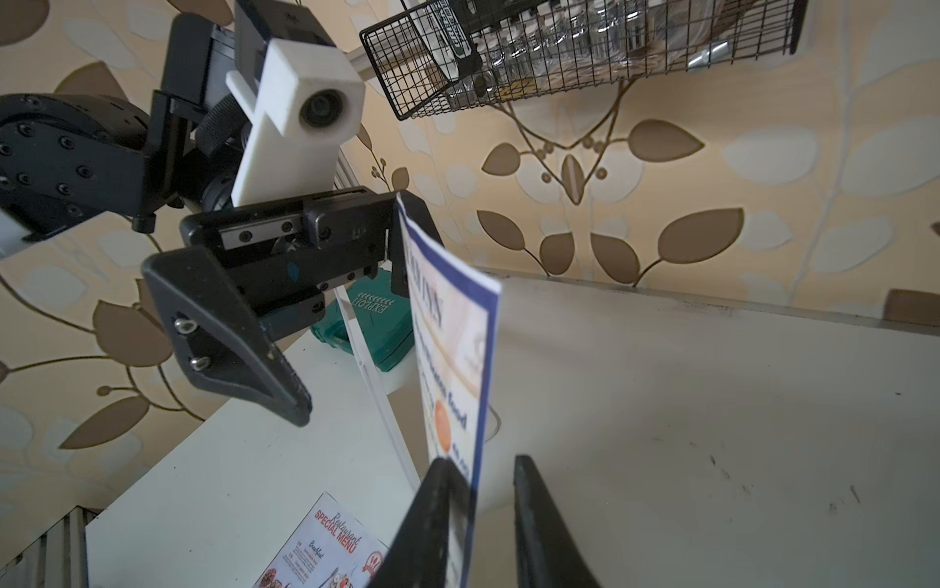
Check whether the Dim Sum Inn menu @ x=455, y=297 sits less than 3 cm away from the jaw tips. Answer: No
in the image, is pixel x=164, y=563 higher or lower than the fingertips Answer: Lower
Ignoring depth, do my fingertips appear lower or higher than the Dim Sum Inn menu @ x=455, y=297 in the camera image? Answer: Lower
